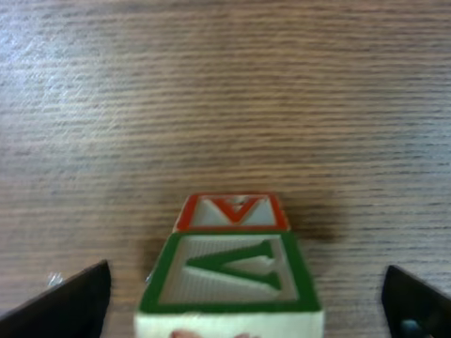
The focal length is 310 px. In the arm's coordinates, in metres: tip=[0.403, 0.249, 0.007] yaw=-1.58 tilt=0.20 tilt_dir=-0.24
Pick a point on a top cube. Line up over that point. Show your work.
Top cube: pixel (243, 211)
Spot straight below the gripper: (243, 251)
Offset right in the picture: about 0.000 m
Offset up in the picture: about 0.022 m
Picture right, in the arm's axes = (cos(yaw), sin(yaw)) = (cos(-1.58), sin(-1.58)) = (-0.009, -1.000)
Picture up, in the arm's axes = (-sin(yaw), cos(yaw)) = (1.000, -0.009)
Move = offset right * picture right + offset up * picture up = 0.000 * (-0.009, -1.000) + 0.022 * (1.000, -0.009) = (0.022, 0.000) m
New position = tip + move = (0.403, 0.249) + (0.022, 0.000) = (0.425, 0.249) m
Distance to move = sqrt(0.022^2 + 0.000^2) = 0.022 m
Lined up to begin with (within 0.02 m)? 0.022 >= 0.02, so no
